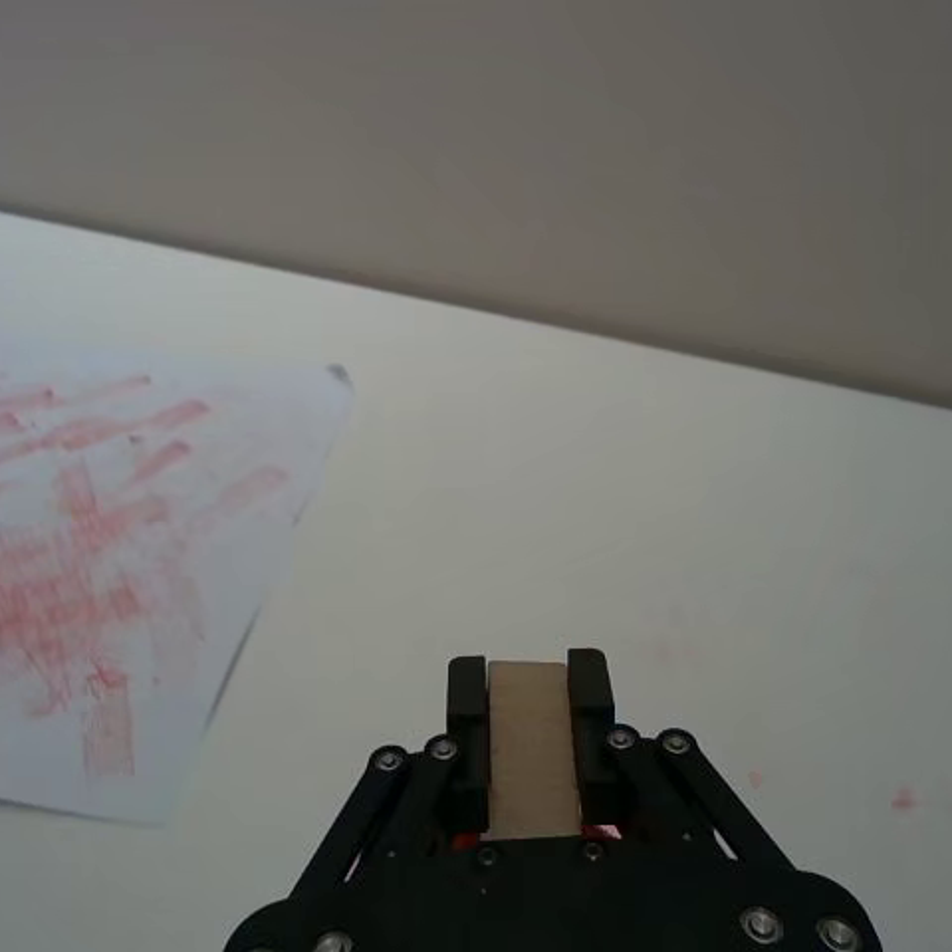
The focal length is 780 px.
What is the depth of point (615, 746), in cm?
14.5
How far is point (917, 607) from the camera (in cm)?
28.9
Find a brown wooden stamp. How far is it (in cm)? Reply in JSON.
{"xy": [532, 762], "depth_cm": 15.0}
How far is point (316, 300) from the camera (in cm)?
40.5
